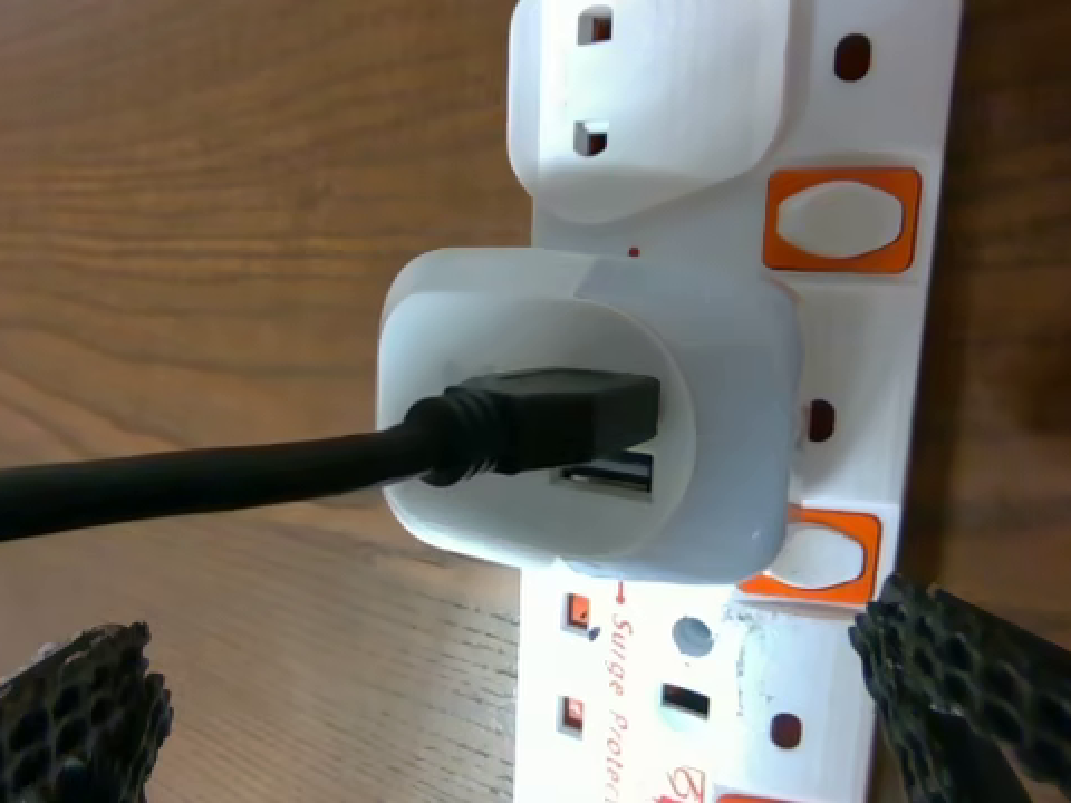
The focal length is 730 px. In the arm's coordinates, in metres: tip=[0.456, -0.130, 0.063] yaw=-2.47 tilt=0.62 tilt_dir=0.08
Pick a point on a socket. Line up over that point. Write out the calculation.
Socket: at (886, 112)
Spot straight below the gripper: (607, 565)
Gap right in the image ~ 0.042 m
Gap up in the image ~ 0.075 m
Image right, in the arm's axes = (cos(yaw), sin(yaw)) = (cos(-2.47), sin(-2.47)) = (-0.783, -0.622)
Image up, in the arm's axes = (-sin(yaw), cos(yaw)) = (0.622, -0.783)
Move = gap right * image right + gap up * image up = 0.042 * (-0.783, -0.622) + 0.075 * (0.622, -0.783) = (0.014, -0.085) m
Target = tip + move = (0.456, -0.130) + (0.014, -0.085) = (0.470, -0.215) m
Length of the move = sqrt(0.014**2 + (-0.085)**2) = 0.086 m
Lined up before the move (within 0.02 m)? 0.086 >= 0.02, so no
